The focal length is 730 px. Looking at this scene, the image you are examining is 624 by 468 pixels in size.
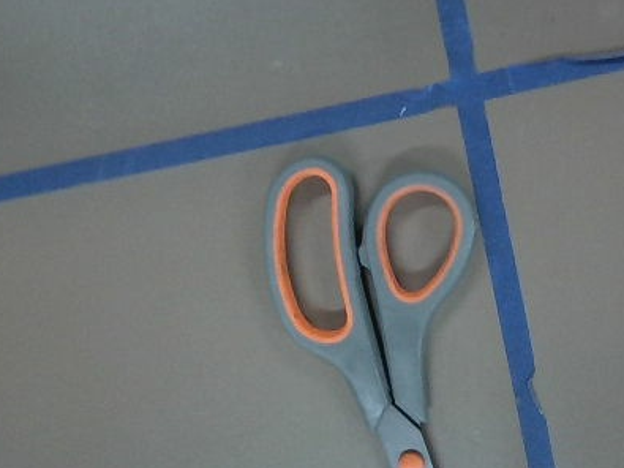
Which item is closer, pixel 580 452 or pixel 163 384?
pixel 580 452

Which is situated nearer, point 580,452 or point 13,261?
point 580,452

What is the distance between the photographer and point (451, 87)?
263mm

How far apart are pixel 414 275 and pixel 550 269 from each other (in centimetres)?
5.0

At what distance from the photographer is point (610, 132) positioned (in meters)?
0.256

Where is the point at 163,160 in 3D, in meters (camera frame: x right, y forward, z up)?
(-0.055, 0.283, 0.027)

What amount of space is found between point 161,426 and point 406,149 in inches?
5.66

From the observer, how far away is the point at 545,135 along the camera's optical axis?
0.851 ft

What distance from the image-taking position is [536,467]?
0.271m

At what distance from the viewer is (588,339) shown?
0.864 ft

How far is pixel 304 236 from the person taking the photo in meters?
0.277

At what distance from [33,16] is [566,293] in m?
0.223

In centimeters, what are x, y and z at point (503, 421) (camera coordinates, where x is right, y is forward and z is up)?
(7.2, 27.1, -7.1)

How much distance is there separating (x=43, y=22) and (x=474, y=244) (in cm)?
18.0

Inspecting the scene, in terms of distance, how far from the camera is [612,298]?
261 mm

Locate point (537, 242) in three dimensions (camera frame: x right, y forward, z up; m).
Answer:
(0.083, 0.263, -0.003)

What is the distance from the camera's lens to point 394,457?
27.6cm

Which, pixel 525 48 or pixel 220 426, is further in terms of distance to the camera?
pixel 220 426

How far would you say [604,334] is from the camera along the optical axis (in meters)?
0.262

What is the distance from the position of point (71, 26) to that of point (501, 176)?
168mm

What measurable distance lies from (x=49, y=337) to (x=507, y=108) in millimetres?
196
